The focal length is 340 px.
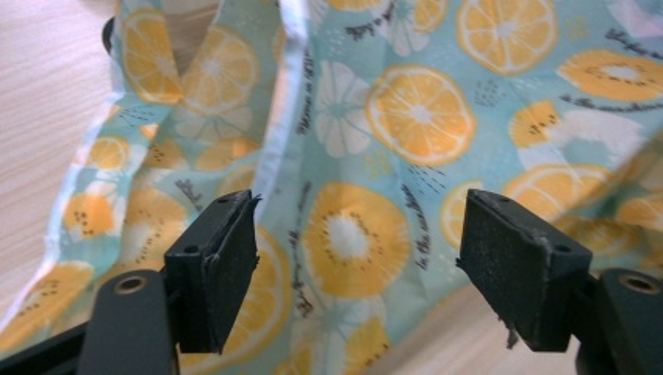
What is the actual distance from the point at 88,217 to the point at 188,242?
0.141 m

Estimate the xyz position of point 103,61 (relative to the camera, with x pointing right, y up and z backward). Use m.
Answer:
(-0.162, 0.090, -0.239)

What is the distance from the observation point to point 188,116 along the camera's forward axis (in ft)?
0.703

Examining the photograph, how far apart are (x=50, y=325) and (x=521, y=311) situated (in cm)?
17.9

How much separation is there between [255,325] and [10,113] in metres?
0.202

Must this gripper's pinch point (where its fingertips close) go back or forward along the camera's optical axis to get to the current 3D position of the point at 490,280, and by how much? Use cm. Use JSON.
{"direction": "back", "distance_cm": 2.5}

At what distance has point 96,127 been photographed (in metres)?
0.204

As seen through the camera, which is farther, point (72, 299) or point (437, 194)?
point (437, 194)

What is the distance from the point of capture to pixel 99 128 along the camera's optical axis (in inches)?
7.98

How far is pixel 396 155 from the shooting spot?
0.207 metres

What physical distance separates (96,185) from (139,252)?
0.156 ft

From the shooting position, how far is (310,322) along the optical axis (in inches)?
6.62

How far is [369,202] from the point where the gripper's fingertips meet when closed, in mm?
81

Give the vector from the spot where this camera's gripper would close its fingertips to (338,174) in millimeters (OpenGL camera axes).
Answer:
(-6, 15, -85)

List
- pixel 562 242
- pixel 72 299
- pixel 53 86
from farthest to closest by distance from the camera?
pixel 53 86
pixel 72 299
pixel 562 242

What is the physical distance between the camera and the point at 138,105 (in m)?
0.214

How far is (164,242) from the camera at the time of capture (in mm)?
176

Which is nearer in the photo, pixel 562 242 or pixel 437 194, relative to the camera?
pixel 562 242

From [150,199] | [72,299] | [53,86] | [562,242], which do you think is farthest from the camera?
[53,86]

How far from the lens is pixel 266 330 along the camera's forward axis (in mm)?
156

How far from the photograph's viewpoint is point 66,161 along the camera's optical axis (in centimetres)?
19.5

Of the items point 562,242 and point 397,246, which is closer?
point 562,242

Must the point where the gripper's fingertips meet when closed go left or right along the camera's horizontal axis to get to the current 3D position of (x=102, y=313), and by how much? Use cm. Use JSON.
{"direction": "left", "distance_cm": 4.8}

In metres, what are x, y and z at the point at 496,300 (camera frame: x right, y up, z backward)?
(0.042, -0.029, -0.086)

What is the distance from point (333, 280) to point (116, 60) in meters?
0.190

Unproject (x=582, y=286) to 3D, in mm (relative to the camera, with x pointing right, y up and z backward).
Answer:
(50, -20, -68)

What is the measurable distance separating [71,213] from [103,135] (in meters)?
0.051
